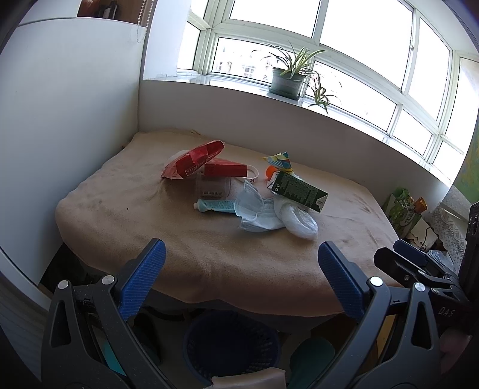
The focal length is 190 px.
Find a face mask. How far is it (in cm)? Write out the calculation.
Position in the image: (255, 209)
Opposite edges: (244, 185), (264, 231)
Apparent size = sqrt((264 - 244)^2 + (231 - 185)^2) = 50 px
Actual size ≈ 7.7 cm
Distance = focal length * actual size / apparent size = 190 * 7.7 / 50 = 29.3 cm
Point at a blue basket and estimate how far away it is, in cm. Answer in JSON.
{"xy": [223, 343], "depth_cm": 44.2}
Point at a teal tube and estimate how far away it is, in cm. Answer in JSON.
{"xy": [220, 206], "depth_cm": 31.5}
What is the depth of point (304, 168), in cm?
55.5
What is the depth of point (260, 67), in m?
1.091
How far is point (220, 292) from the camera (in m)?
0.245
